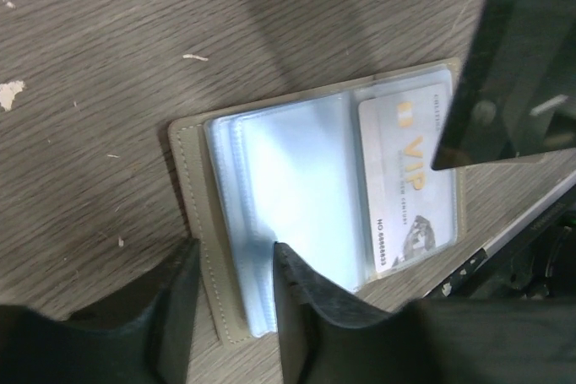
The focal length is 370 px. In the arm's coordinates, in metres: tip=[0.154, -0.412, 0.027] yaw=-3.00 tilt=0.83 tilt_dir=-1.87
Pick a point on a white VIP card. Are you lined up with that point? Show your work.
White VIP card: at (410, 190)
Where the gripper would land if lowered straight down: (228, 245)
Gap right in the image ≈ 0.100 m
Gap up in the image ≈ 0.020 m
Image right, in the arm's axes = (cos(yaw), sin(yaw)) = (cos(-3.00), sin(-3.00)) = (-0.990, -0.141)
Image up, in the arm's axes = (-sin(yaw), cos(yaw)) = (0.141, -0.990)
Move = gap right × image right + gap up × image up = 0.100 × (-0.990, -0.141) + 0.020 × (0.141, -0.990) = (-0.096, -0.034) m
Target = tip + move = (0.154, -0.412) + (-0.096, -0.034) = (0.058, -0.446) m
Length of the move = √((-0.096)² + (-0.034)²) = 0.102 m
Lined up (within 0.02 m)? 0.102 ≥ 0.02, so no
